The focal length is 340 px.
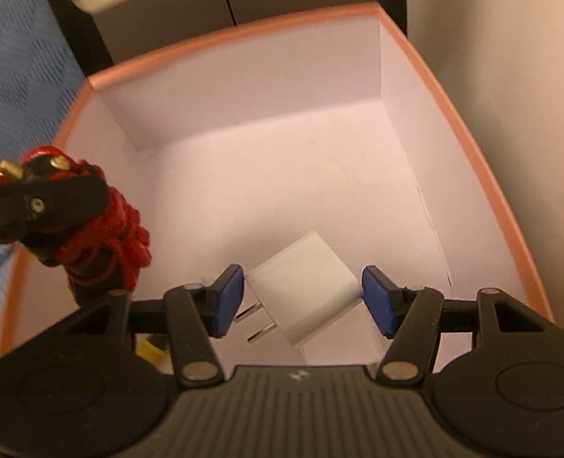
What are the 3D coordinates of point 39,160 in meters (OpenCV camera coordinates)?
(-0.112, -0.027, 0.123)

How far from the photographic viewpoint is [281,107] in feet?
1.15

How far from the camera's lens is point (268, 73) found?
12.33 inches

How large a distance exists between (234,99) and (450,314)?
1.033 feet

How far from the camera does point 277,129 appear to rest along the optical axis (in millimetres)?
356

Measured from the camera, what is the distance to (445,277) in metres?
0.24

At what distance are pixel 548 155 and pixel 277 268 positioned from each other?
1.087ft

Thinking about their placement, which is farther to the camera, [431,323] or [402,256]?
[402,256]

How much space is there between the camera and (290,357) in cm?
23.4

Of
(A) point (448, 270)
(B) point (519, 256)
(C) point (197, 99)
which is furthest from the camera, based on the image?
(C) point (197, 99)

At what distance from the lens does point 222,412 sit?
0.05 m

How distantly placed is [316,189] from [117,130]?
0.757 ft

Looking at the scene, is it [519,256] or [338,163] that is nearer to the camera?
[519,256]

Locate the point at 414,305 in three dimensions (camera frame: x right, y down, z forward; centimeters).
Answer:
(3.5, 2.1, 8.4)

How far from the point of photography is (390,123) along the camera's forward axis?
1.079 feet

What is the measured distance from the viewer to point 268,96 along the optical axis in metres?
0.34

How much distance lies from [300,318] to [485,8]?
429 millimetres

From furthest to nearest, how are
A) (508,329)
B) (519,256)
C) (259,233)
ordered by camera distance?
(259,233) → (519,256) → (508,329)

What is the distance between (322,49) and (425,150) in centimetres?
14.1

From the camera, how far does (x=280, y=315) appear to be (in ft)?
0.42

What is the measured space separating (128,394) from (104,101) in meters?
0.35

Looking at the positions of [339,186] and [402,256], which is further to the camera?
[339,186]

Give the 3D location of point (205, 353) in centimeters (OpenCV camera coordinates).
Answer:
(-1.6, 2.6, 6.6)
